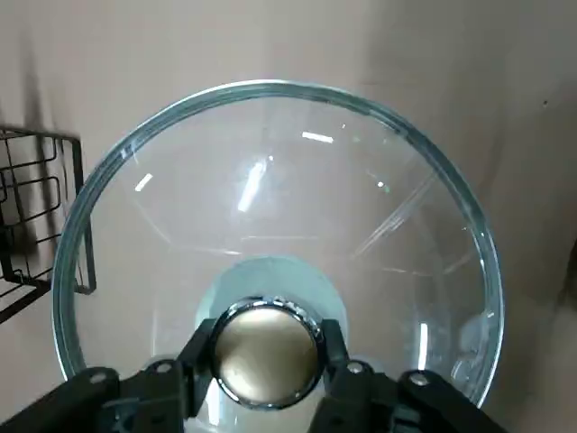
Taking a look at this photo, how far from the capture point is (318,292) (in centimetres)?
15.3

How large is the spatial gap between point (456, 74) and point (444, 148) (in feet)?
0.25

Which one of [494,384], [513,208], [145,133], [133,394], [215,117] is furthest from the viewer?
[494,384]

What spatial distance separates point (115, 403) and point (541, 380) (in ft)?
1.88

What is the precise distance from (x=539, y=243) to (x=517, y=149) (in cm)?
12.0

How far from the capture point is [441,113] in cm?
38.0

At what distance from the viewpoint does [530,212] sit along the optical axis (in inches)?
15.91

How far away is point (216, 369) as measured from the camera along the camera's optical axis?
0.13 metres

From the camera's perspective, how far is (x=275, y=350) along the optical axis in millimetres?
131

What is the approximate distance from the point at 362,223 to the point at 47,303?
0.50 metres

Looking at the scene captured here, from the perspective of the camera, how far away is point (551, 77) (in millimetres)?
356

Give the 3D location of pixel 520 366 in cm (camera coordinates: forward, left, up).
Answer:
(47.4, -31.5, -19.8)

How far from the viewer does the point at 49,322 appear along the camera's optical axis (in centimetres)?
54.8

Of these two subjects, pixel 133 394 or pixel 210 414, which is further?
pixel 210 414

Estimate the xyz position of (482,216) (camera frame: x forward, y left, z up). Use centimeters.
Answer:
(18.7, -10.4, 0.2)

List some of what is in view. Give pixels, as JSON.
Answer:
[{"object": "glass lid", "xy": [271, 180]}]

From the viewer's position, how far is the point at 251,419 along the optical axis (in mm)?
247

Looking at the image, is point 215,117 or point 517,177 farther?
point 517,177
